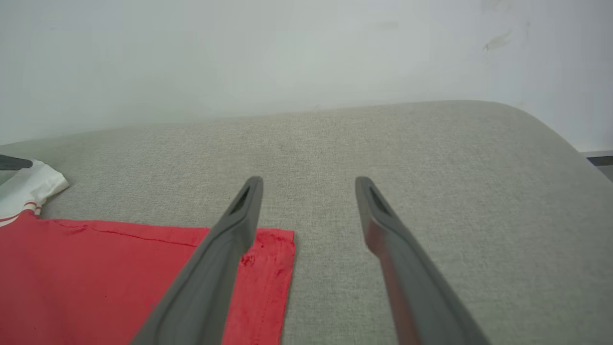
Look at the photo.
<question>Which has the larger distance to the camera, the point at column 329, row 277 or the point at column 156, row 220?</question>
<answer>The point at column 156, row 220</answer>
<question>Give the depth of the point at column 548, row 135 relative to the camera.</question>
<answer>Around 27.0 cm</answer>
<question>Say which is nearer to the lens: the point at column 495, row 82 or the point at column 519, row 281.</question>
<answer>The point at column 519, row 281</answer>
